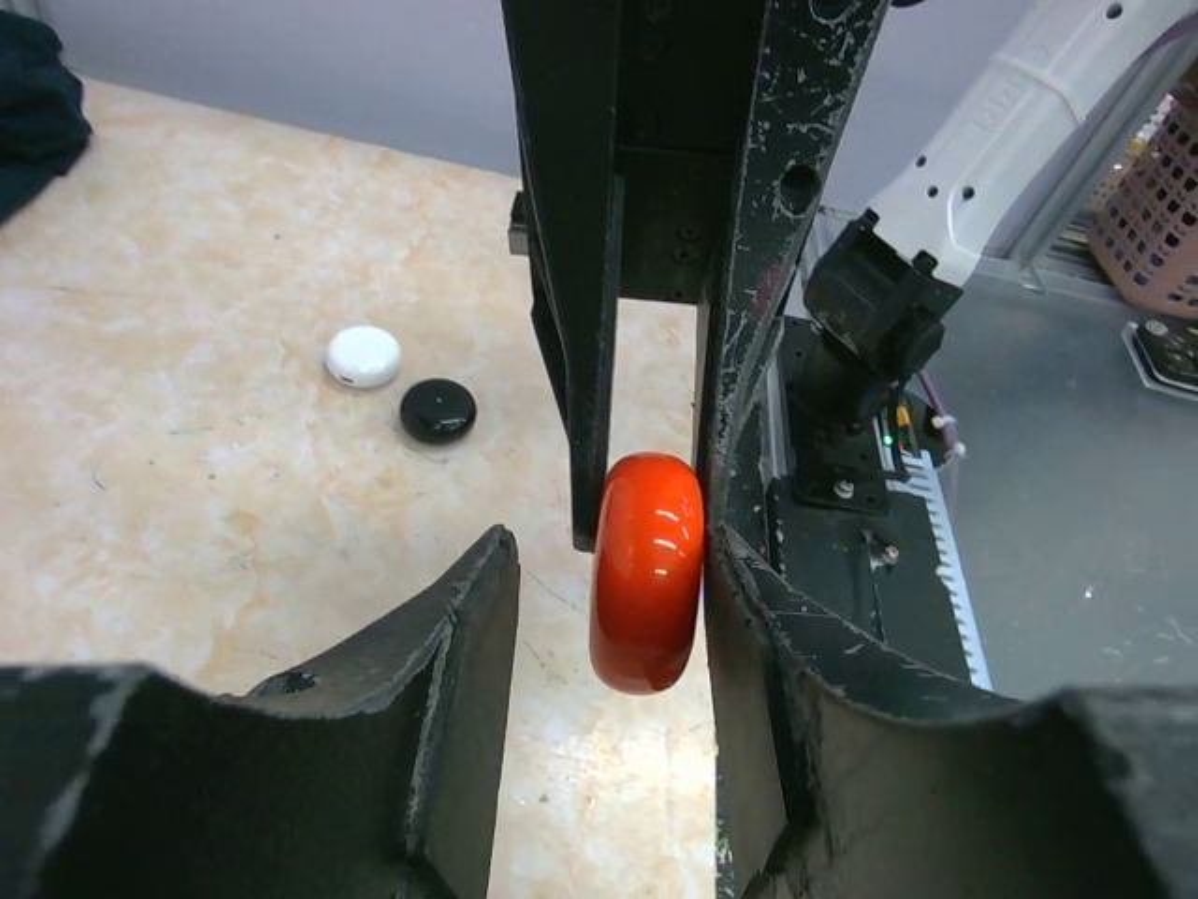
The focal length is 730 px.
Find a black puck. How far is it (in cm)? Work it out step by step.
Pixel: (438, 411)
Opposite edges: (412, 436), (462, 386)
Size in pixels = √((462 − 412)² + (436 − 386)²) = 71 px
True size ≈ 4.7 cm
Depth = focal length × true size / size in pixels = 730 × 4.7 / 71 = 48.3 cm
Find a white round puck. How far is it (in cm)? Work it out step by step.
Pixel: (364, 354)
Opposite edges: (326, 356), (399, 356)
Size in pixels = 399 − 326 = 73 px
True size ≈ 4.7 cm
Depth = focal length × true size / size in pixels = 730 × 4.7 / 73 = 47.0 cm
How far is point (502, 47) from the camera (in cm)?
67.6
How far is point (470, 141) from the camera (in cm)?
73.0
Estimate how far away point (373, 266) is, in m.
0.571
